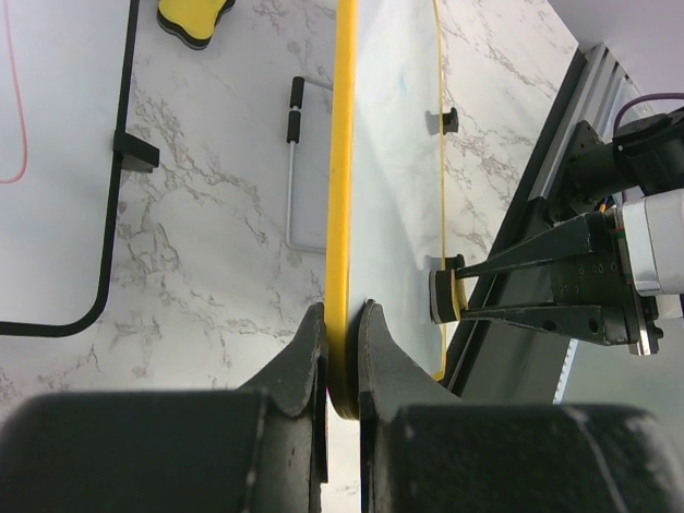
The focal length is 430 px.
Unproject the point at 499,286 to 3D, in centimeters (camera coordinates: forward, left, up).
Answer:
(45.1, -16.7, -3.2)

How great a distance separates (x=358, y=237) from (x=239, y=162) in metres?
0.22

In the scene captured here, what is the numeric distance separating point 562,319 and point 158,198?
0.27m

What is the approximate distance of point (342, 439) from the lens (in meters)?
0.33

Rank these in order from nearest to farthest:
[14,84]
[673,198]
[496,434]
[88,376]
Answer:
[496,434], [673,198], [14,84], [88,376]

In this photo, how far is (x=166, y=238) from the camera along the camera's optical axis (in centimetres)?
29.6

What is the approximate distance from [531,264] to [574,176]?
33.8 cm

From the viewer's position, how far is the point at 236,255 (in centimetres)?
31.7

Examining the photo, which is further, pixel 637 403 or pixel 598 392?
pixel 637 403

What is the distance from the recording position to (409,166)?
0.25 m

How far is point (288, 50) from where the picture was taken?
0.38 metres

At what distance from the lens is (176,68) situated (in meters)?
0.32

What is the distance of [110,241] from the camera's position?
0.798 ft

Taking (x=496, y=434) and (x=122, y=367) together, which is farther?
(x=122, y=367)

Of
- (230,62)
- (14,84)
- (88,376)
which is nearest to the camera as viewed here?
(14,84)

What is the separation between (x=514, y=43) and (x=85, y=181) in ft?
1.82

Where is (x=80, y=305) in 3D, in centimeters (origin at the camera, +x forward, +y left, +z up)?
(22.1, 13.5, -2.5)

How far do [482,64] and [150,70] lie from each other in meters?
0.39

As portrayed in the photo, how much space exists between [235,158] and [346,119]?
0.690 ft

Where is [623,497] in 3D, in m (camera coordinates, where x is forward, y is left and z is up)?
(0.035, -0.024, -0.020)

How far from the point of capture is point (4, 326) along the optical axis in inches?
7.47

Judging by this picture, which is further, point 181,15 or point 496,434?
point 181,15

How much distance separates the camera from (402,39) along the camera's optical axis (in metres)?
0.23
